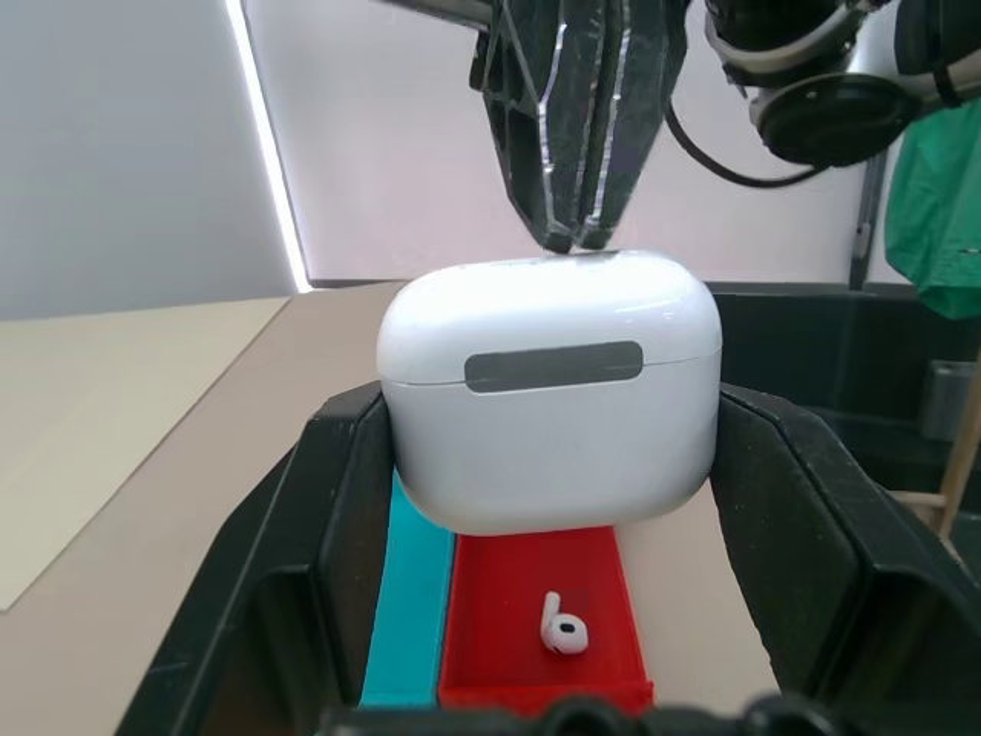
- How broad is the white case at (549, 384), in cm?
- It's about 4.7 cm across.
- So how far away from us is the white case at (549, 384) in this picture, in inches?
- About 3.3 in.
